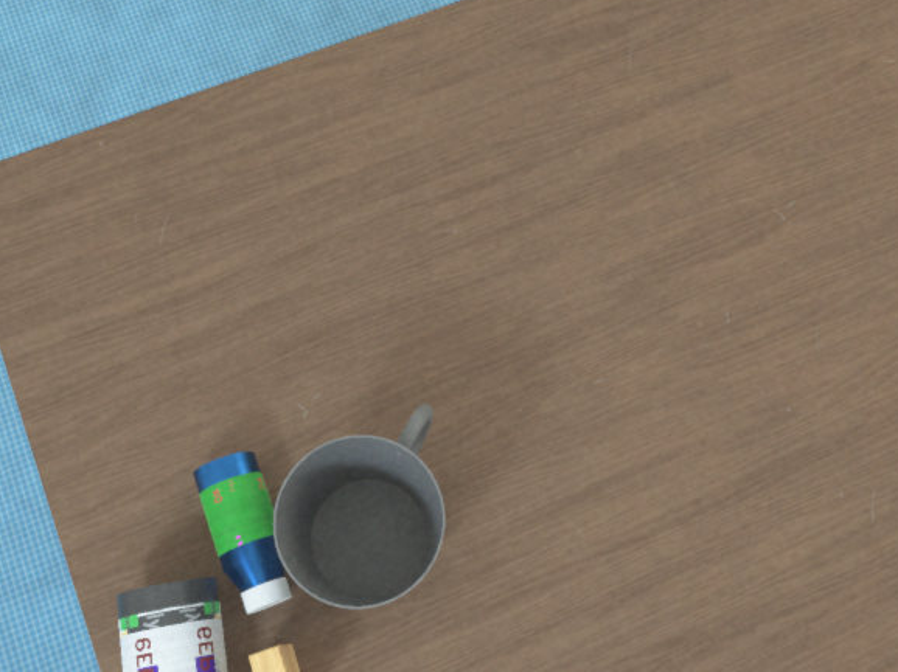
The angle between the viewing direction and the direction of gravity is 16°.
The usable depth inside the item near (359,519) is 0.110 meters.
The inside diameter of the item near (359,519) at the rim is 0.097 meters.
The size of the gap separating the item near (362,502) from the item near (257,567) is 0.011 meters.
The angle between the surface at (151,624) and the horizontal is 9°.
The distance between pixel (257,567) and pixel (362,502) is 0.087 meters.
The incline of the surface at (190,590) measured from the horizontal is 39°.
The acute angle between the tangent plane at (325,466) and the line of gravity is 5°.
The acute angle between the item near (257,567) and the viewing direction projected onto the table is 26°.
